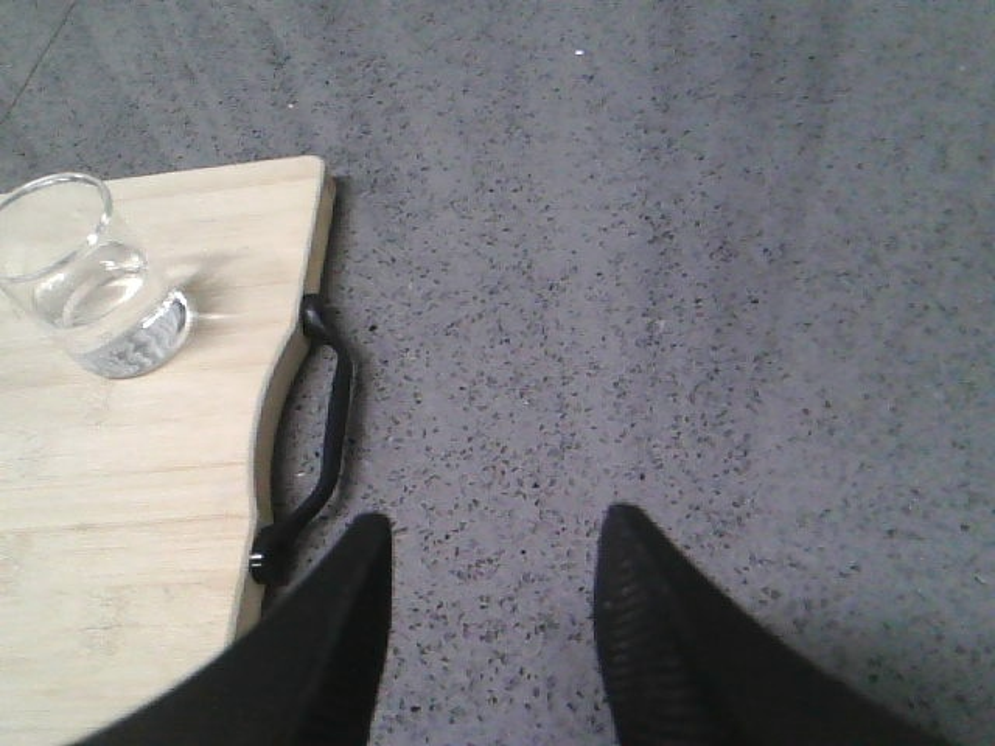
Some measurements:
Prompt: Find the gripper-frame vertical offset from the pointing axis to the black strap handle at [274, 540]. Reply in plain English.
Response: The gripper's vertical error to the black strap handle at [274, 540], expressed in its own frame, is 0.064 m down.

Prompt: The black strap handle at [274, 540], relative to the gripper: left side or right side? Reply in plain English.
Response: In the photo, the black strap handle at [274, 540] is found to the left of the gripper.

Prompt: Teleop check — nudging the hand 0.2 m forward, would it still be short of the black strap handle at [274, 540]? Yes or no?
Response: no

